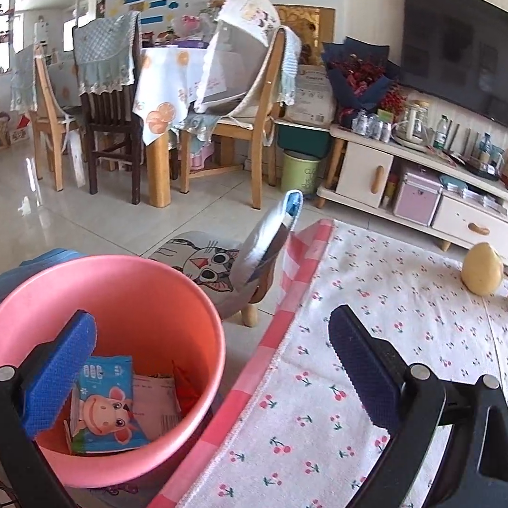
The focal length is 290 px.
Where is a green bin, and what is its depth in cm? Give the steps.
Pixel: (298, 171)
Opposite edges: (281, 171), (317, 177)
Span in the image = sqrt((317 - 281)^2 + (177 - 171)^2) = 36 px
Real span: about 20.4 cm
Depth = focal length * real span / span in the image = 290 * 20.4 / 36 = 164.3 cm
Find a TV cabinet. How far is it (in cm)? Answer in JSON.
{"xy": [461, 218], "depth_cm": 104.7}
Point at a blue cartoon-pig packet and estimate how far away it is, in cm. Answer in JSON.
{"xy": [107, 409], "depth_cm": 22.8}
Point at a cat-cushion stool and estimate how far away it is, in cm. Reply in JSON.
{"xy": [206, 261], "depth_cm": 67.2}
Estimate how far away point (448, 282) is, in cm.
33.8
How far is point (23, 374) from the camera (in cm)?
6.4
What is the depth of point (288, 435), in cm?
18.2
